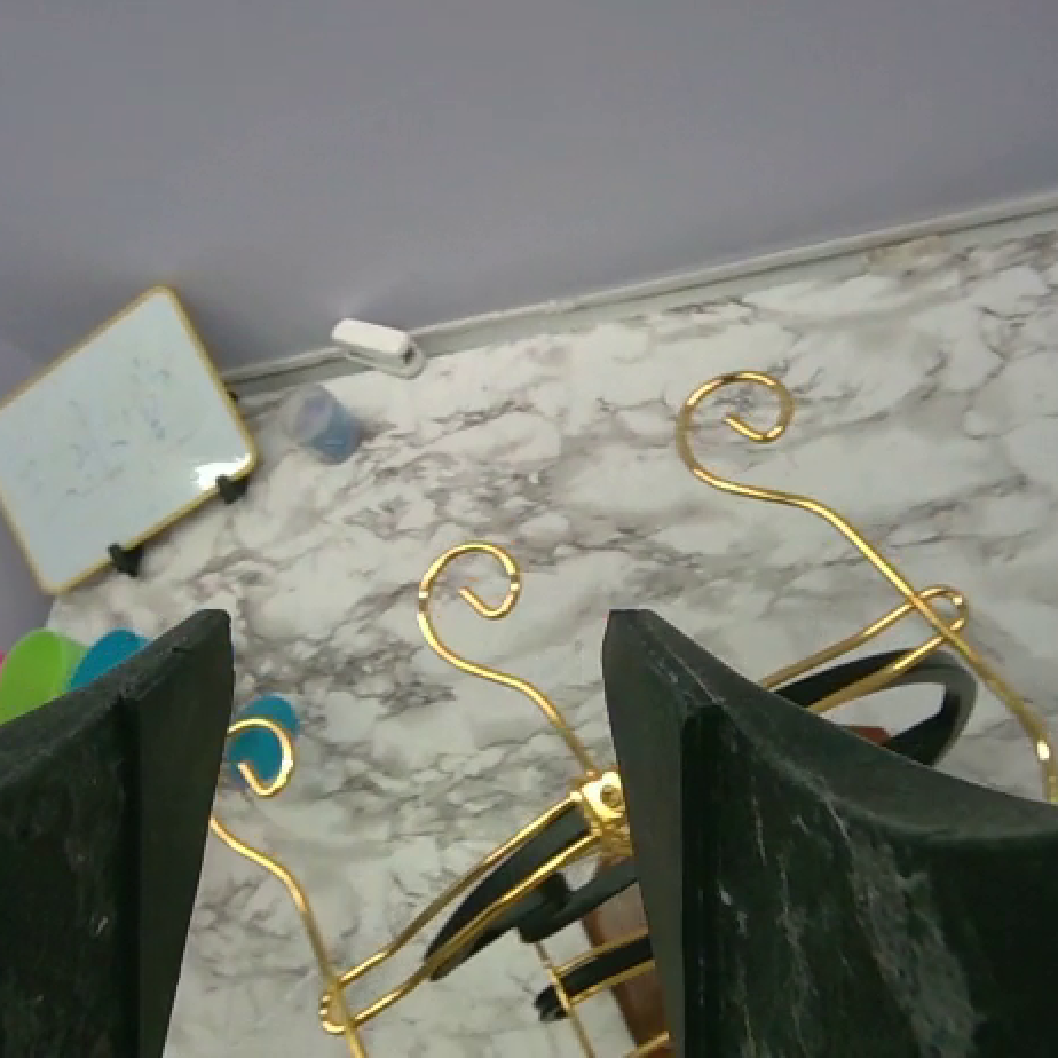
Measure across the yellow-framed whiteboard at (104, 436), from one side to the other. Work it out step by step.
Actual size ≈ 21.4 cm
Edges: (56, 361), (164, 528)
Size in pixels = √((164 − 56)² + (528 − 361)²) = 199 px
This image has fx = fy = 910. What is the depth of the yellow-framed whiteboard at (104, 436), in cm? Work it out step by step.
Depth = focal length × actual size ÷ size in pixels = 910 × 21.4 ÷ 199 = 97.9 cm
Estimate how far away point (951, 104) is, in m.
0.570
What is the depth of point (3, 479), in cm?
96.7
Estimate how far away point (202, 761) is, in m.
0.129
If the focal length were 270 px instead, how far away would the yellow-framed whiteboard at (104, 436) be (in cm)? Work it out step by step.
Depth = focal length × actual size ÷ size in pixels = 270 × 21.4 ÷ 199 = 29.0 cm
